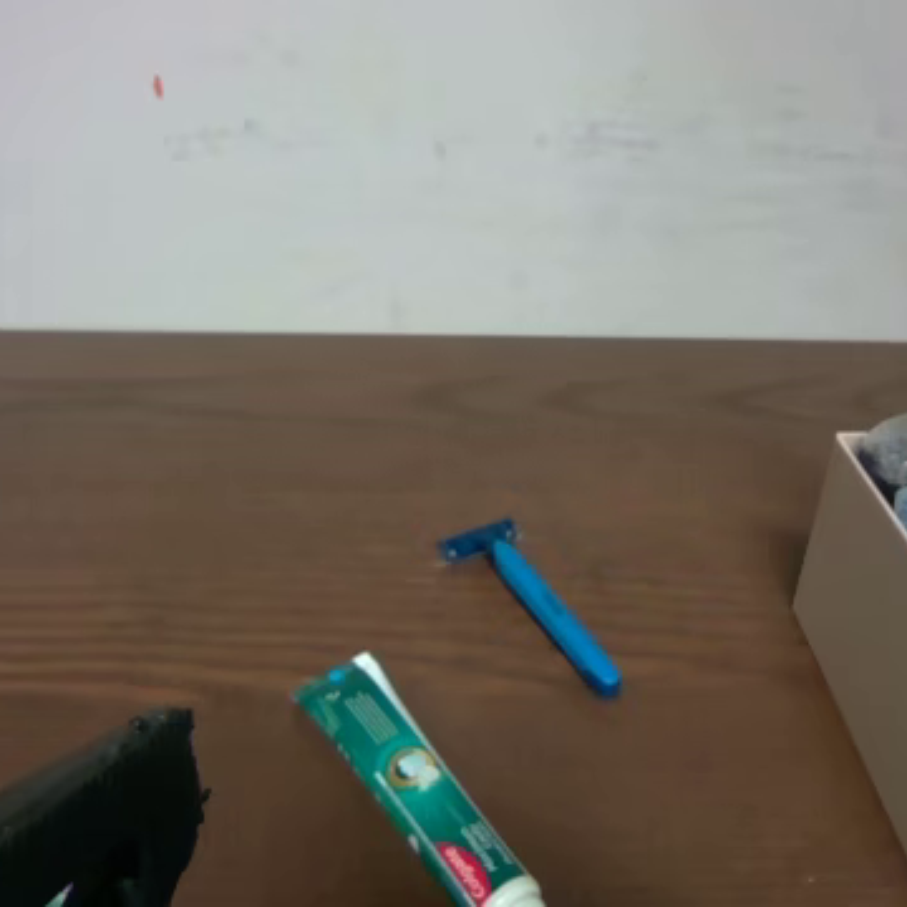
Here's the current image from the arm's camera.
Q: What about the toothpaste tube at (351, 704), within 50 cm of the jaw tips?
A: Yes.
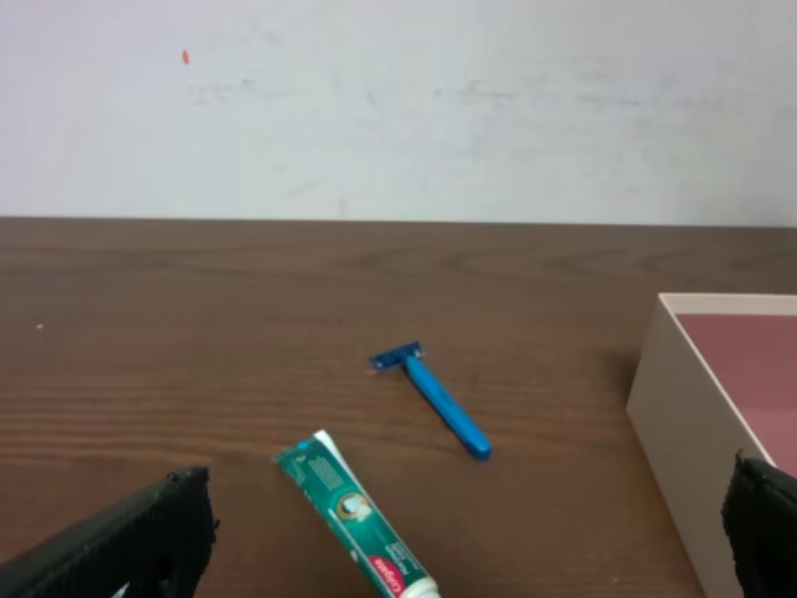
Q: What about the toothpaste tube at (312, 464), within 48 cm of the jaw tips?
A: Yes.
